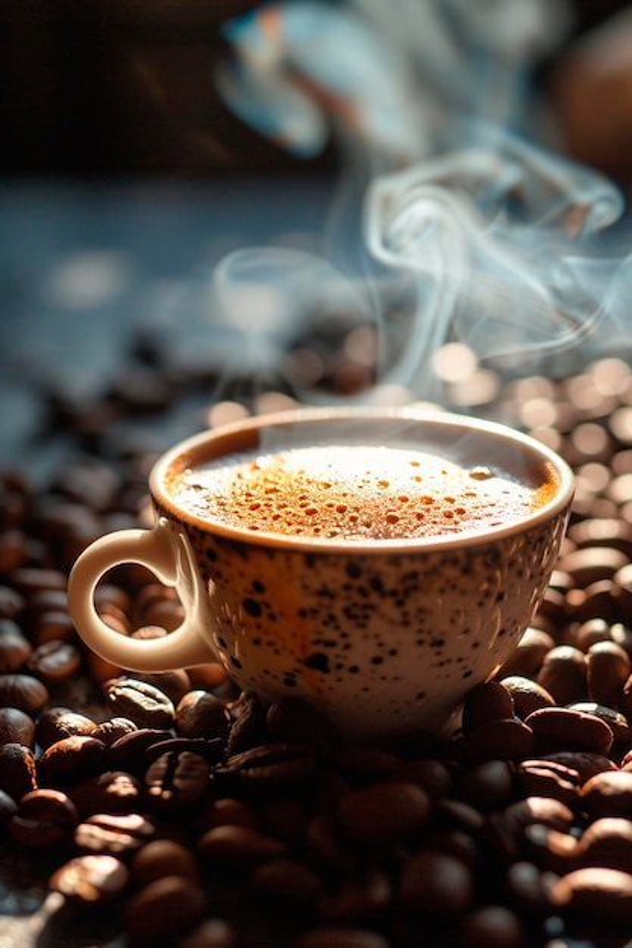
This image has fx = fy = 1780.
> What does the blurred coffee bean seen at (x=384, y=812) measure across? [cm] Answer in JSON.
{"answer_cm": 0.8}
> What's the depth of the cup rim seen at (x=370, y=542) in this frame? [cm] Answer in JSON.
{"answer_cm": 24.1}
> What's the overall length of the cup rim seen at (x=370, y=542)? [cm] Answer in JSON.
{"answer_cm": 6.2}
